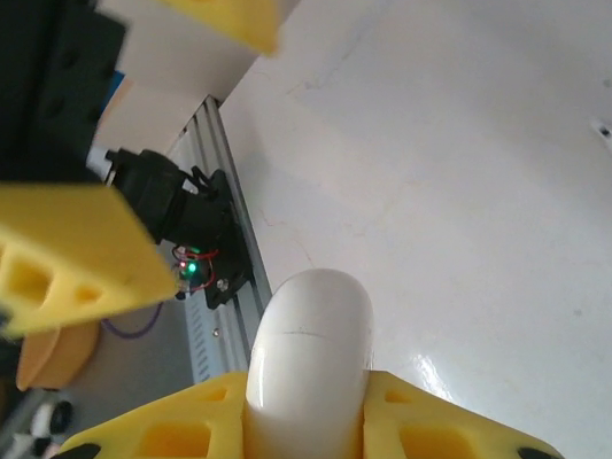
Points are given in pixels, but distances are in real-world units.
[INFO] dist pixel [354, 444] to pixel [548, 178]: 25 centimetres
[INFO] pixel [579, 354] camera distance: 23 centimetres
[INFO] camera-to-pixel [409, 64] distance: 41 centimetres
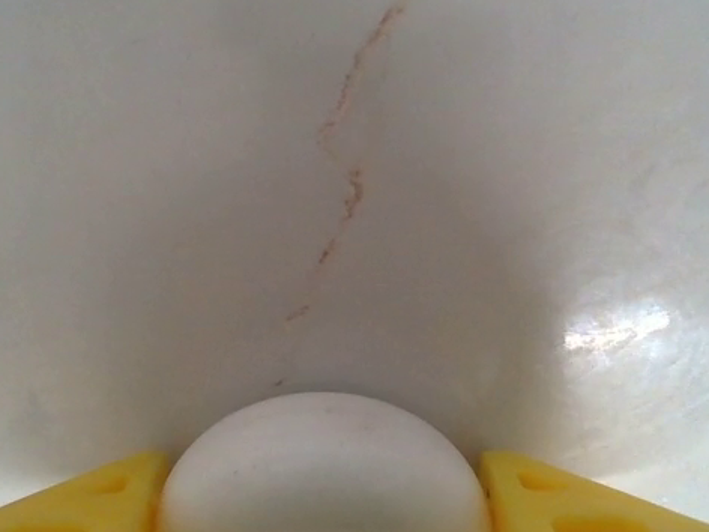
[INFO] dist pixel [640, 356] to pixel [292, 84]: 6 centimetres
[INFO] pixel [308, 466] camera distance: 7 centimetres
[INFO] camera-to-pixel [292, 84] distance: 7 centimetres
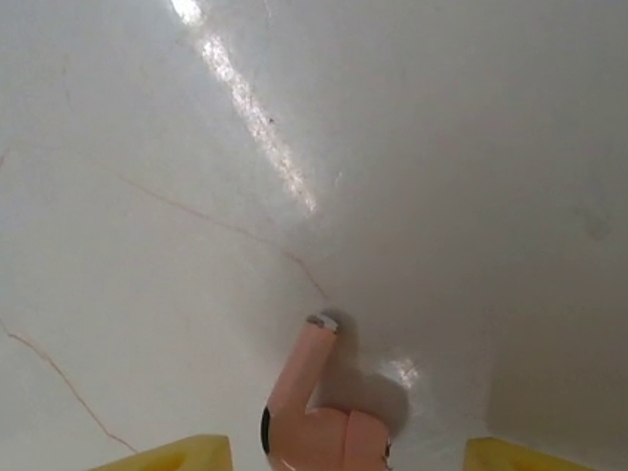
[INFO] dist pixel [181, 231] to pixel [37, 205]: 3 centimetres
[INFO] pixel [348, 111] camera distance: 9 centimetres
[INFO] camera-to-pixel [430, 107] distance: 8 centimetres
